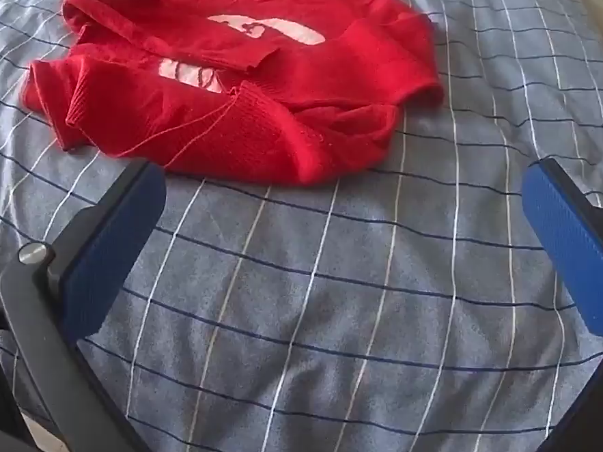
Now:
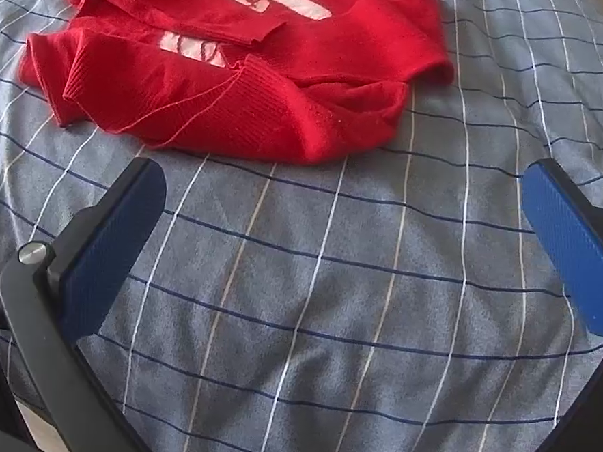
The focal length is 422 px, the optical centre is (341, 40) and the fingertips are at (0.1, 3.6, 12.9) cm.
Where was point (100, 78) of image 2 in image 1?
[100, 104]
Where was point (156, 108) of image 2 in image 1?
[155, 133]
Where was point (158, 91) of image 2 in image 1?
[157, 116]
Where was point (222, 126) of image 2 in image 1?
[218, 150]
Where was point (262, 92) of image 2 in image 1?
[256, 117]
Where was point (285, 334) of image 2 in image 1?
[280, 347]
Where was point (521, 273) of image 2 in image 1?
[510, 287]
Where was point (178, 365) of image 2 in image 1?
[178, 378]
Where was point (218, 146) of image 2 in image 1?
[214, 169]
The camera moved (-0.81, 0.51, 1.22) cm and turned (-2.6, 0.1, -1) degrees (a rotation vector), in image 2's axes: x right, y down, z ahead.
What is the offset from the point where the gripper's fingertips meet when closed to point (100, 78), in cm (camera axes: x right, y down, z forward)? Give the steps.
Same point in image 1: (100, 104)
Lens distortion: too large to triangulate
Estimated depth ≈ 29.7 cm
Right of the camera ≈ -19.3 cm
Down from the camera ≈ 3.0 cm
From the fingertips = (right, down, depth) - fingertips = (-19.3, 3.0, 29.7) - (0.1, 3.6, 12.9) = (-19.4, -0.6, 16.8) cm
Between the fingers? no
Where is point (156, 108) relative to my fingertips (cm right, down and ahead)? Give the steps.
Same point in image 1: (155, 133)
Lens distortion: too large to triangulate
Estimated depth ≈ 28.3 cm
Right of the camera ≈ -13.4 cm
Down from the camera ≈ 5.0 cm
From the fingertips = (right, down, depth) - fingertips = (-13.4, 5.0, 28.3) - (0.1, 3.6, 12.9) = (-13.5, 1.4, 15.4) cm
Between the fingers? no
